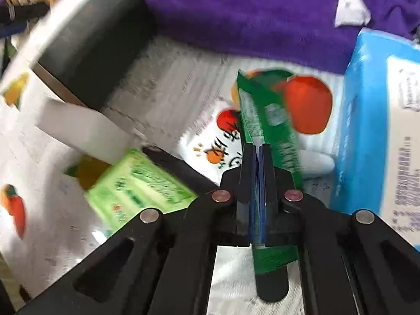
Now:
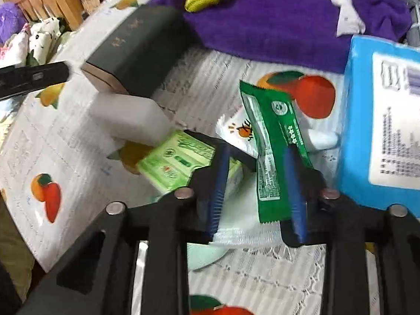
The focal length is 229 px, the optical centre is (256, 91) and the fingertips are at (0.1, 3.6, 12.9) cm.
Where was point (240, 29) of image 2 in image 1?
[217, 14]
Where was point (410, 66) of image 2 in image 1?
out of view
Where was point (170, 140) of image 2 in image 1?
[123, 164]
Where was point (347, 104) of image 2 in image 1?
[352, 119]
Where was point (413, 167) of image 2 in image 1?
out of view
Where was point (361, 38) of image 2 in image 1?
[372, 34]
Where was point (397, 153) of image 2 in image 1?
[414, 201]
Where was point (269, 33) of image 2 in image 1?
[252, 20]
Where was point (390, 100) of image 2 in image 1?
[408, 123]
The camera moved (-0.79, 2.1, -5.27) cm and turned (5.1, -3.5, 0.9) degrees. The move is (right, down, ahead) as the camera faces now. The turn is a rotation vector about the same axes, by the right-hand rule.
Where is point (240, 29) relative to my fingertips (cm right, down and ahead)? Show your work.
Match in image 1: (217, 14)
Lens distortion: too large to triangulate
Depth ≈ 24.6 cm
Right of the camera ≈ -1.8 cm
Down from the camera ≈ -6.8 cm
Offset = (right, down, depth) - fingertips = (-1.8, -6.8, 24.6) - (0.1, 3.6, 12.9) = (-1.9, -10.4, 11.7) cm
Would the fingertips close on that exact spot? no
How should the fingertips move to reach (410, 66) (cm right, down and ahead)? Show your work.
Match in image 1: out of view, so can't triangulate
Depth ≈ 16.9 cm
Right of the camera ≈ 13.6 cm
Down from the camera ≈ -2.2 cm
Offset = (right, down, depth) - fingertips = (13.6, -2.2, 16.9) - (0.1, 3.6, 12.9) = (13.5, -5.8, 4.0) cm
Would the fingertips close on that exact spot? no
